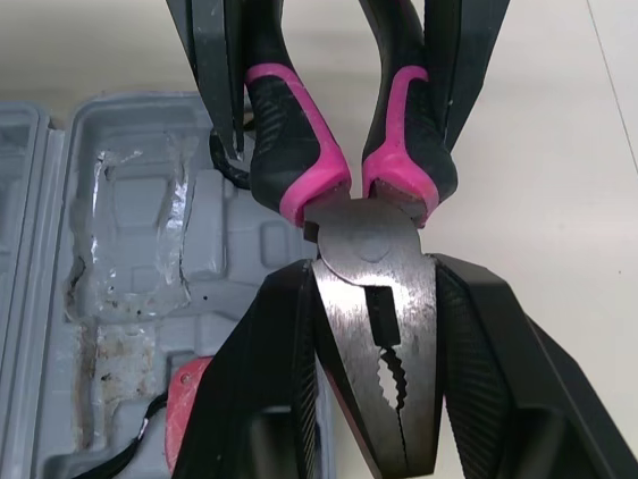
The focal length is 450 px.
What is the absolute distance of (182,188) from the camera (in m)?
0.227

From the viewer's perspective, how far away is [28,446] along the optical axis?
0.601 feet

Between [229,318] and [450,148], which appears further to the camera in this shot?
[229,318]

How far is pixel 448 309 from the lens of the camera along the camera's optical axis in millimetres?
80

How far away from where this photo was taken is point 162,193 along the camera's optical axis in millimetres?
226

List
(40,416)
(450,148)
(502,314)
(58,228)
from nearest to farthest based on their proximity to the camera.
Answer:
(502,314) → (450,148) → (40,416) → (58,228)

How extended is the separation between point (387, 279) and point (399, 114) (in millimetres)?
44

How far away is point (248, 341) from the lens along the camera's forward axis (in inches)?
2.70

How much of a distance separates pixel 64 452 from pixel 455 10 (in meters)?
0.214

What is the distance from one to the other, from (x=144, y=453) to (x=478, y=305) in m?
0.173

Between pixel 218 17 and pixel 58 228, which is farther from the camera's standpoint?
pixel 58 228

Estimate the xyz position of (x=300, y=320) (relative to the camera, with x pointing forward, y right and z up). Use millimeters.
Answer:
(71, -3, -13)

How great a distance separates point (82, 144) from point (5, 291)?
0.079 m

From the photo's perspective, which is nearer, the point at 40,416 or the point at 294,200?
the point at 294,200

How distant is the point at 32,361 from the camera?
0.192m

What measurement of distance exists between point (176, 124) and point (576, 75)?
0.252 m

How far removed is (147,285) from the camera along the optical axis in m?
0.211

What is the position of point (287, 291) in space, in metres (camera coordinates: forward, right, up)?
(0.079, -0.005, -0.009)

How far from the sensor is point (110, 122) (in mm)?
234

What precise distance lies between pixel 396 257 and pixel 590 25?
1.025ft

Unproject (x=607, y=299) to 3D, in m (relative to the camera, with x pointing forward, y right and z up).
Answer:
(0.234, 0.155, -0.032)

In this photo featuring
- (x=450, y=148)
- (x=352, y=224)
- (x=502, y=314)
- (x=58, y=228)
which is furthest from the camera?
(x=58, y=228)

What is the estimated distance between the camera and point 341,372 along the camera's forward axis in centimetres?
8.1
